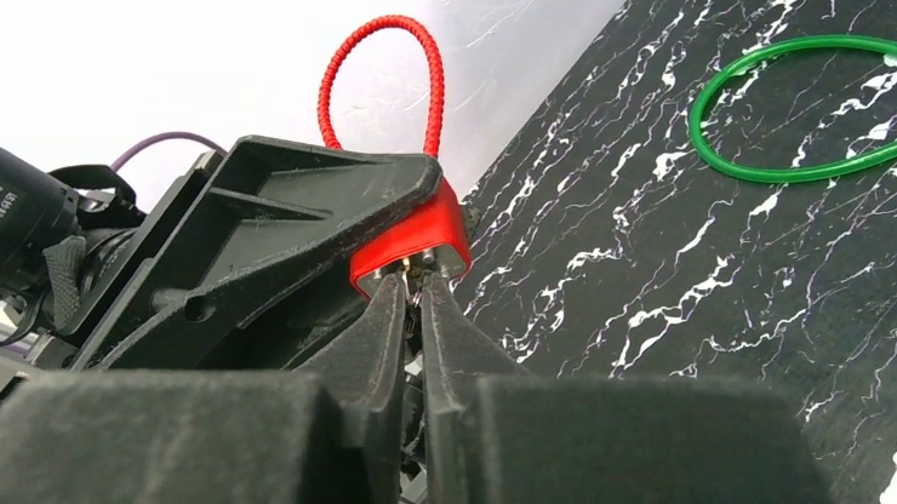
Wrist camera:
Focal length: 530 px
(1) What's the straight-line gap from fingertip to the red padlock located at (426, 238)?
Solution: 1.5 cm away.
